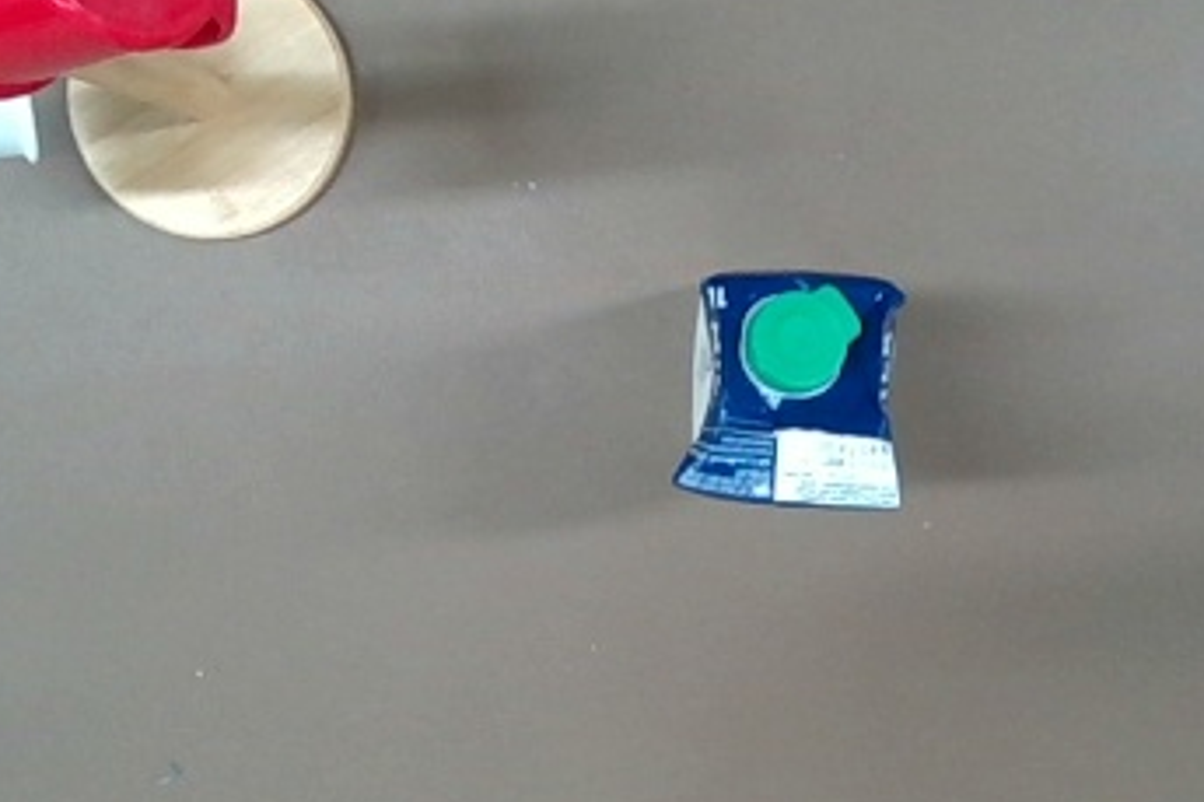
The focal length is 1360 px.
The estimated depth of the green cap seen at (803, 330) from the camera is 41.3 centimetres.
The estimated width of the green cap seen at (803, 330) is 3.3 centimetres.
